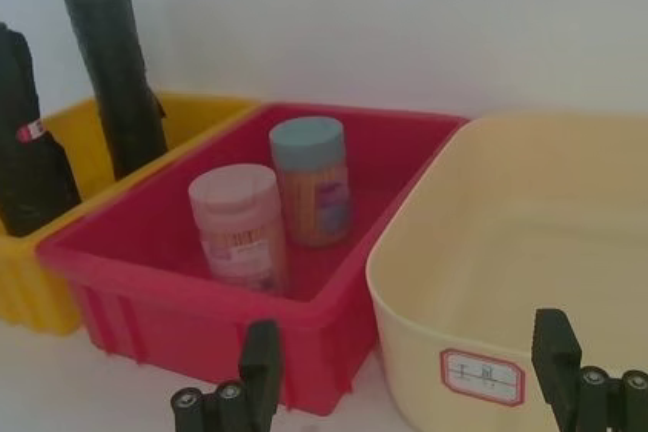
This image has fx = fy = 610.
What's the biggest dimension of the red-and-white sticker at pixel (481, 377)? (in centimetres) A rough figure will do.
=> Based on the photo, the length of the red-and-white sticker at pixel (481, 377) is estimated at 3 cm.
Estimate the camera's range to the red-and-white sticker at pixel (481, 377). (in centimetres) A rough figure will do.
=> The camera sees the red-and-white sticker at pixel (481, 377) at a depth of 23 cm.
